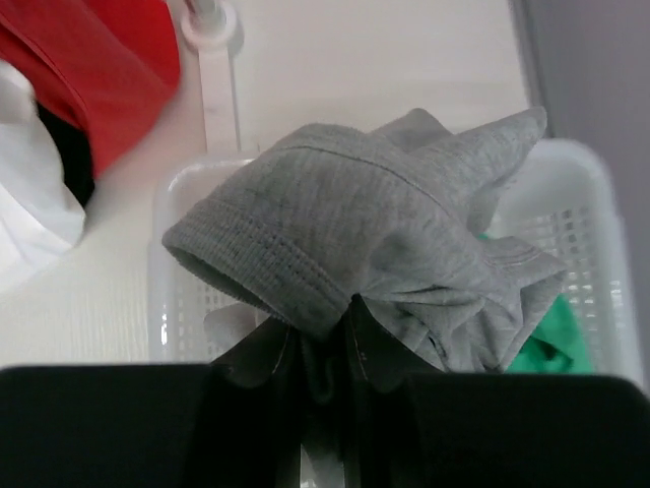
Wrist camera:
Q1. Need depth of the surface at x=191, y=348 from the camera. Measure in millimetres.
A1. Measured from the camera, the surface at x=191, y=348 is 299 mm away.

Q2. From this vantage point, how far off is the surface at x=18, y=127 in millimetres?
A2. From the viewpoint of this photo, the surface at x=18, y=127 is 206 mm away.

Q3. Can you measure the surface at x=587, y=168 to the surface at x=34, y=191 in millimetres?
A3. distance from the surface at x=587, y=168 to the surface at x=34, y=191 is roughly 415 mm

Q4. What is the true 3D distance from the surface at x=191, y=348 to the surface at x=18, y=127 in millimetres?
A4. The surface at x=191, y=348 and the surface at x=18, y=127 are 177 mm apart.

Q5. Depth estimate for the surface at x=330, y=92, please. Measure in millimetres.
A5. The surface at x=330, y=92 lies at roughly 415 mm from the camera.

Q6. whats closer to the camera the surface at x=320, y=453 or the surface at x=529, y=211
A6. Looking at the surface at x=320, y=453 and the surface at x=529, y=211, what sits nearer the lens is the surface at x=320, y=453.

